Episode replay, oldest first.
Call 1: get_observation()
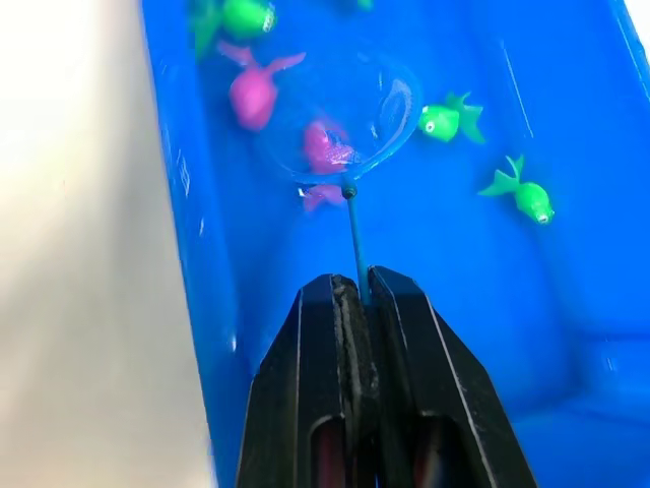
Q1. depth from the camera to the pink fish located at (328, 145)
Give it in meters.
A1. 0.166 m

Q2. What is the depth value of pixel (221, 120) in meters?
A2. 0.165 m

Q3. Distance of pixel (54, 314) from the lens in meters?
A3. 0.146 m

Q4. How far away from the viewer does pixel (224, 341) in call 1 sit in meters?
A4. 0.091 m

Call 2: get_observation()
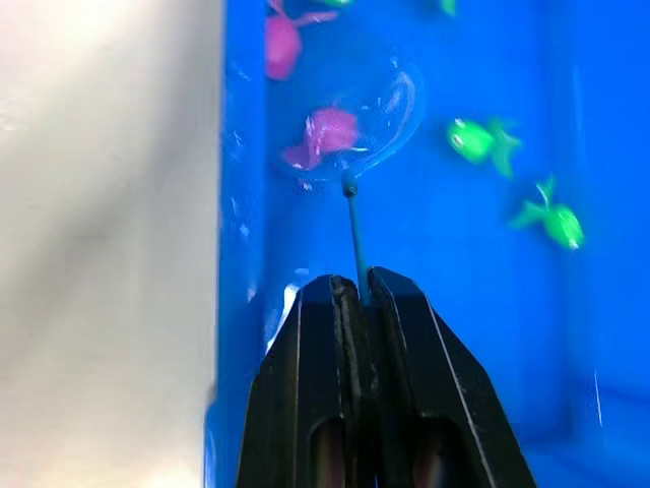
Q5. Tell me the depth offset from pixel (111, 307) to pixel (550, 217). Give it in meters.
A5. 0.030 m

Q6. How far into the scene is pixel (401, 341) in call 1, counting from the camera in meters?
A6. 0.065 m

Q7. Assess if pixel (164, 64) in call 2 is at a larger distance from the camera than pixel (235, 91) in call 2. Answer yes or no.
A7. yes

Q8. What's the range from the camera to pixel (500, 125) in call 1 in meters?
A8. 0.191 m

